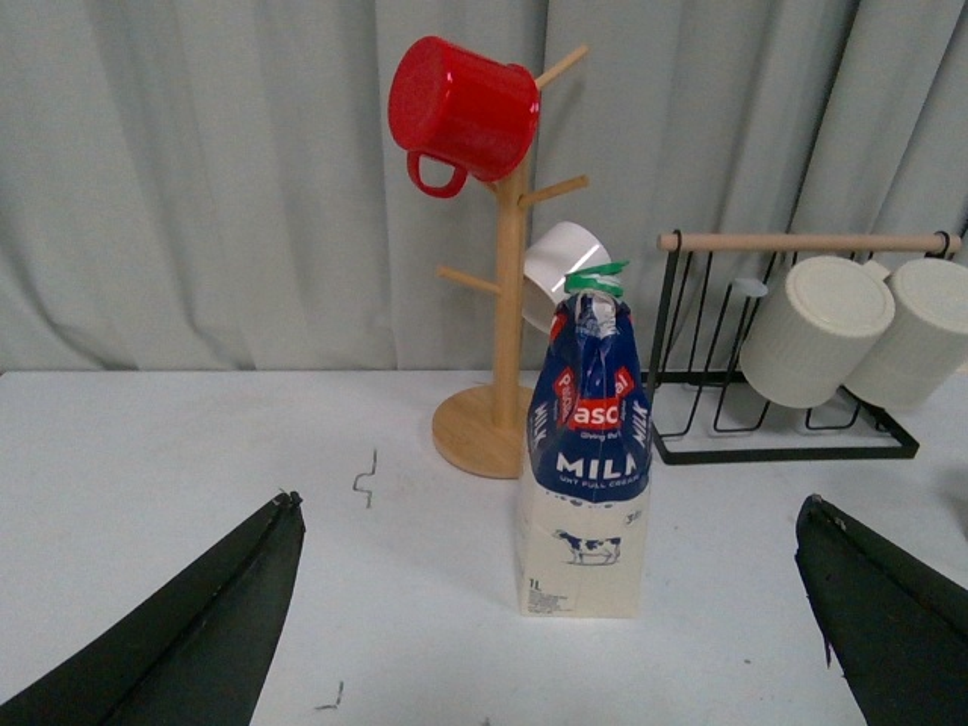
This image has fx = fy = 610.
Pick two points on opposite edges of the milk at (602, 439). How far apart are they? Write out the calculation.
Physical size ≈ 7.2 cm
Opposite edges: (525, 436), (650, 442)
Apparent size = √((650 - 525)² + (442 - 436)²) = 125 px
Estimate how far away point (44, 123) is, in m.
0.46
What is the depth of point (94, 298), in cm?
55.7
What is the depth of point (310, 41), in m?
0.43
